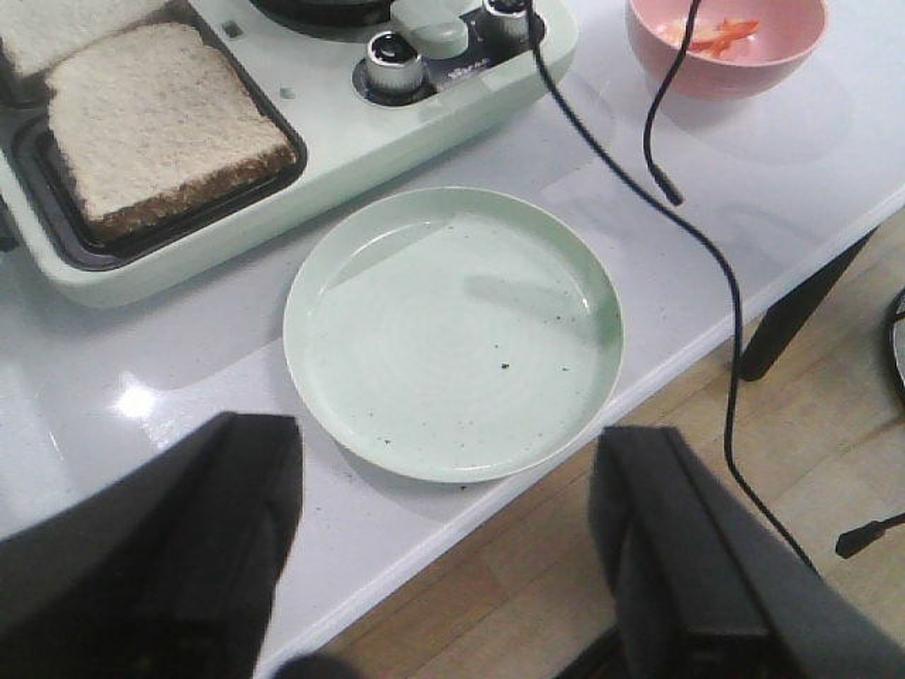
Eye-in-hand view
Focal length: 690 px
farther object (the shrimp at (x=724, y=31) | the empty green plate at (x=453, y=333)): the shrimp
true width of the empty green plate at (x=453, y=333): 18.5 centimeters
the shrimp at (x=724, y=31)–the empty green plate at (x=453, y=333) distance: 30.8 centimeters
